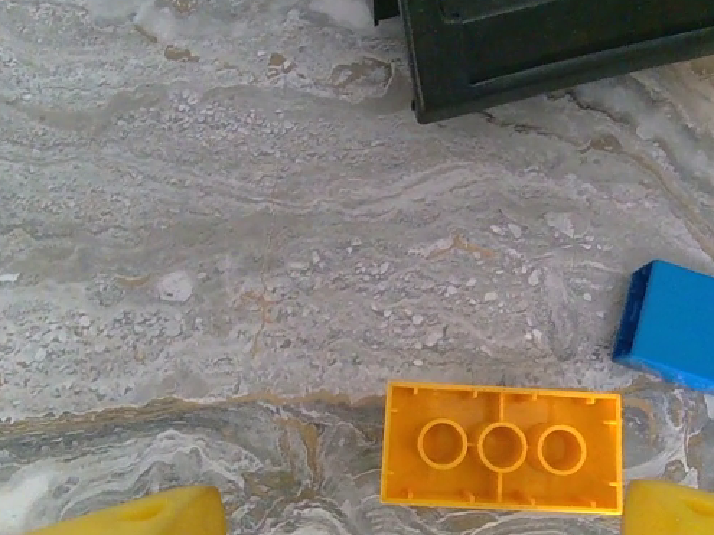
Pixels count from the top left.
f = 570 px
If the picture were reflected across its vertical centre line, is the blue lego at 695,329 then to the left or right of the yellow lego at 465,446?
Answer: left
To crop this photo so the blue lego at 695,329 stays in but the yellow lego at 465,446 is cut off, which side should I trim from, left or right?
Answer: left
